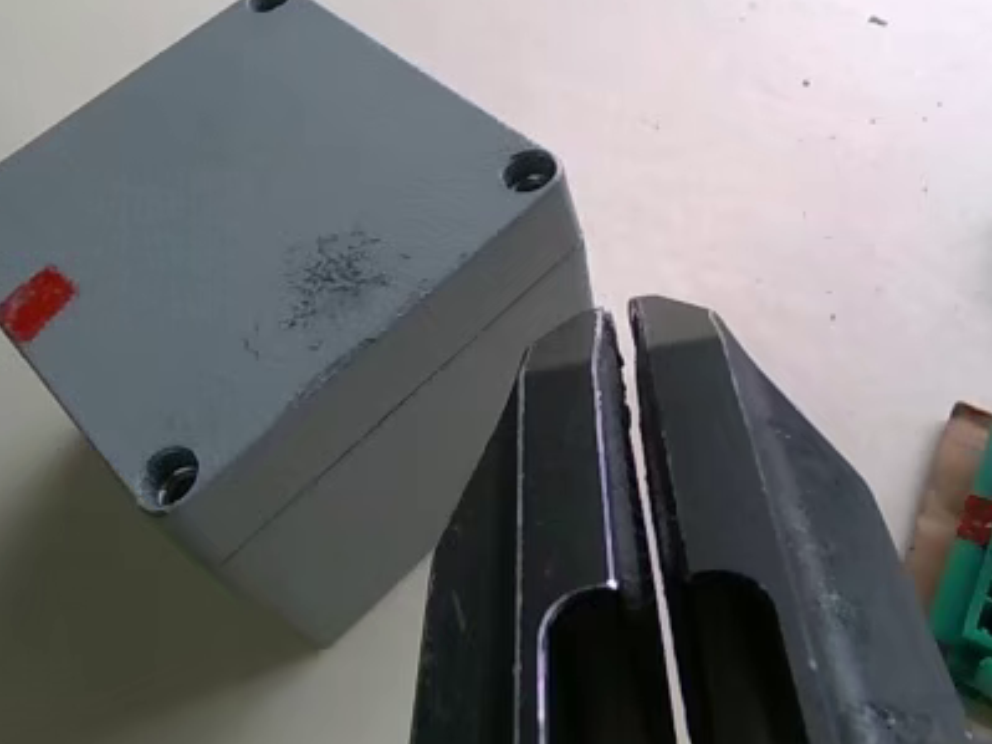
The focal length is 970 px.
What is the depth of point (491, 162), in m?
0.136
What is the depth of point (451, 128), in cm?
14.0
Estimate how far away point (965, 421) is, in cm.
16.3
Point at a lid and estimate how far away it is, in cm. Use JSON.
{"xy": [259, 230], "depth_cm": 13.4}
